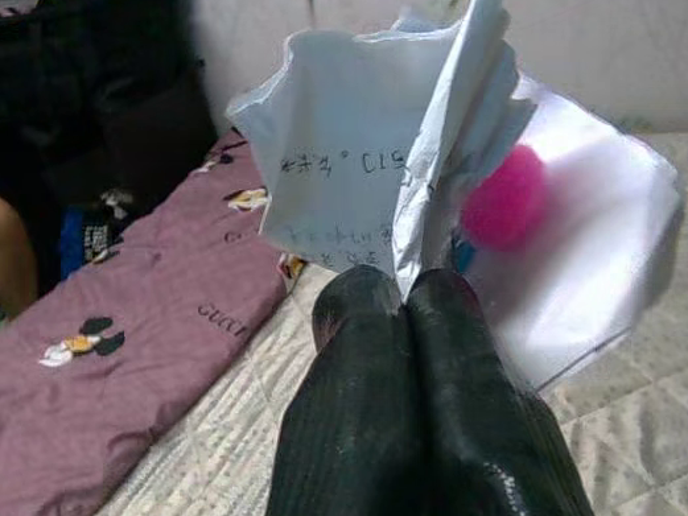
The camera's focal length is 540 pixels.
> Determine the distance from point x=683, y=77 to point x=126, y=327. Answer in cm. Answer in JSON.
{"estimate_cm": 109.4}
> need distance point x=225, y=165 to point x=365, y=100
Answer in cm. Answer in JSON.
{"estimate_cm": 127.0}
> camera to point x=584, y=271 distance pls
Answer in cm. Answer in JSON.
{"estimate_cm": 10.4}
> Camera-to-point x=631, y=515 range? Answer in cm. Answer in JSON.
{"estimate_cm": 43.7}
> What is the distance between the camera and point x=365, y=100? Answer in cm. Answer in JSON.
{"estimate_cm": 11.2}
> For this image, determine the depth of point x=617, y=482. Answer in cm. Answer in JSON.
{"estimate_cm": 46.5}
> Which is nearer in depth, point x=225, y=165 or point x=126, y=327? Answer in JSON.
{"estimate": "point x=126, y=327"}
